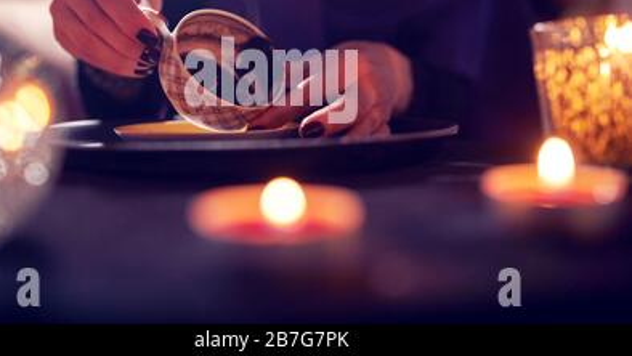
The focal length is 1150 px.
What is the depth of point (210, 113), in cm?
35.9
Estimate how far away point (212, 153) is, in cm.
30.6
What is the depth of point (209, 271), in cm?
25.4
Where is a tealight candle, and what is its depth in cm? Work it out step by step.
Pixel: (276, 212)
Opposite edges: (188, 215), (363, 210)
Size in the image = sqrt((363 - 188)^2 + (215 - 210)^2) = 175 px
Physical size: about 4.2 cm
Distance from the camera = focal length * physical size / size in the image = 1150 * 4.2 / 175 = 27.6 cm
